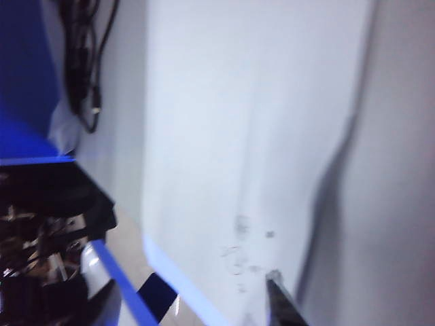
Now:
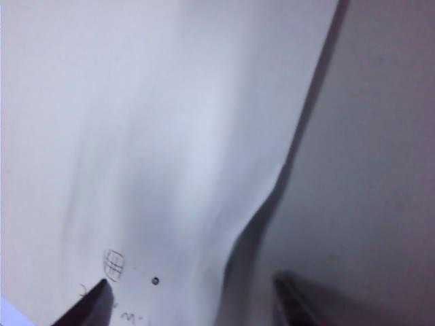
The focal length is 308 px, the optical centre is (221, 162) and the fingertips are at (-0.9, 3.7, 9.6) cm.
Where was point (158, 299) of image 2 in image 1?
[273, 249]
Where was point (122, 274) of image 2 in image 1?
[249, 234]
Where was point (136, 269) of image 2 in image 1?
[258, 227]
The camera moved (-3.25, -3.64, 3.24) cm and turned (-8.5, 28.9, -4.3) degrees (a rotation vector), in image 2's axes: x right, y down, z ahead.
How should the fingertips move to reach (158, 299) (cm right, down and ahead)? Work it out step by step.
Match in image 1: (273, 249)
Lens distortion: small
Without the rotation = (273, 249) rotated by (8.5, -28.9, 4.3) degrees = (108, 201)
Parallax in y = 201 - 299 = -98 px
Pixels from centre = 201 - 162 = 39 px
Depth = (focal length × move down - pixels from centre × move ahead) / parallax = (308 × (-3.64) - 39 × 3.24) / (-98) = (-1121.12 - 126.36) / (-98) = -1247.48 / (-98) = 12.7 cm
Right of the camera = (x - centre x) × depth / focal length = (158 - 221) × 12.7 / 308 = -2.6 cm
Down from the camera = (y - centre y) × depth / focal length = (299 - 162) × 12.7 / 308 = 5.6 cm
From the fingertips = (right, down, depth) - fingertips = (-2.6, 5.6, 12.7) - (-0.9, 3.7, 9.6) = (-1.7, 1.9, 3.1) cm
Between the fingers? no
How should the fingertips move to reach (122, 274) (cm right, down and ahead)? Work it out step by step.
Match in image 1: (249, 234)
Lens distortion: small
Without the rotation = (249, 234) rotated by (8.5, -28.9, 4.3) degrees = (83, 186)
Parallax in y = 186 - 274 = -88 px
Pixels from centre = 186 - 162 = 24 px
Depth = (focal length × move down - pixels from centre × move ahead) / parallax = (308 × (-3.64) - 24 × 3.24) / (-88) = (-1121.12 - 77.76) / (-88) = -1198.88 / (-88) = 13.6 cm
Right of the camera = (x - centre x) × depth / focal length = (122 - 221) × 13.6 / 308 = -4.4 cm
Down from the camera = (y - centre y) × depth / focal length = (274 - 162) × 13.6 / 308 = 4.9 cm
From the fingertips = (right, down, depth) - fingertips = (-4.4, 4.9, 13.6) - (-0.9, 3.7, 9.6) = (-3.5, 1.2, 4.0) cm
Between the fingers? no
